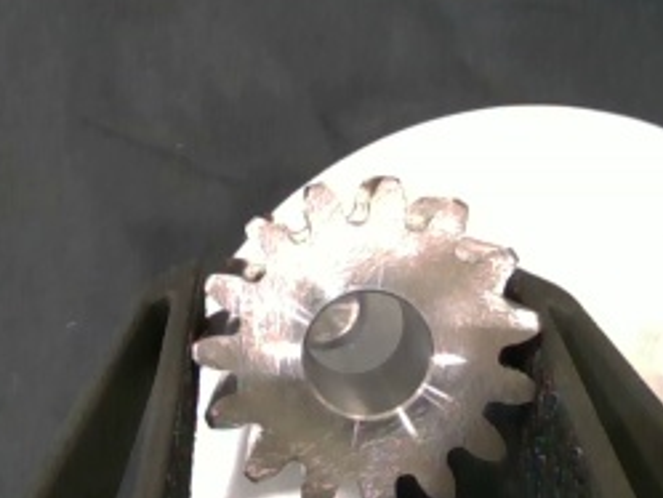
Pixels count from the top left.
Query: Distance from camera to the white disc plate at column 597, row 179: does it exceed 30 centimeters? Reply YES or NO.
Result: NO
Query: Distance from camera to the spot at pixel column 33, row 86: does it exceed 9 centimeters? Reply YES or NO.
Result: YES
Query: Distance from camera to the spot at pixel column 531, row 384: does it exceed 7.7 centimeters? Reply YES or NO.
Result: YES
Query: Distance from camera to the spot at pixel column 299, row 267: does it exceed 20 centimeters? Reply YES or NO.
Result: NO
